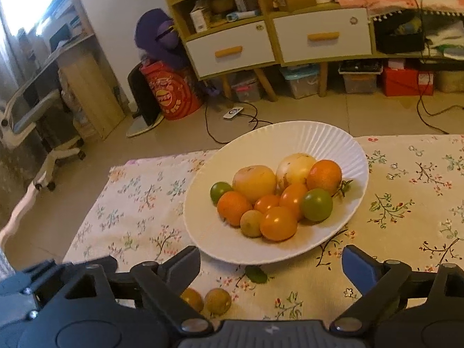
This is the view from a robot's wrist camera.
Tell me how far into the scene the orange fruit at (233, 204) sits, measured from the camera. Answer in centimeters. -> about 26.0 cm
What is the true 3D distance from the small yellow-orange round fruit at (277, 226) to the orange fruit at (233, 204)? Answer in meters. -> about 0.059 m
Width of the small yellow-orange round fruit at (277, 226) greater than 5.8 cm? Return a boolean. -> false
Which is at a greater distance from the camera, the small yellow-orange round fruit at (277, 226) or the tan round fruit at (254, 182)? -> the tan round fruit
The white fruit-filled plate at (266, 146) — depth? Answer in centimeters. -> about 34.5 cm
